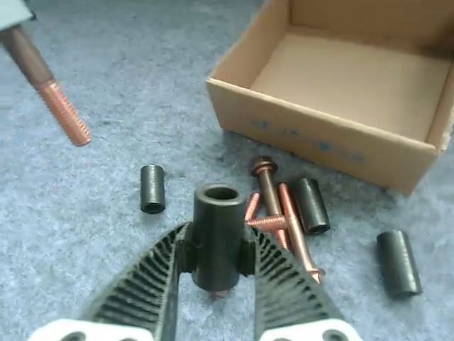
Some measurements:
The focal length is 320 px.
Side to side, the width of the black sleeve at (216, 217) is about 1.7 centimetres.
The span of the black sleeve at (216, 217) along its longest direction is 3.9 centimetres.
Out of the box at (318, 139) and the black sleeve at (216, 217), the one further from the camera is the box.
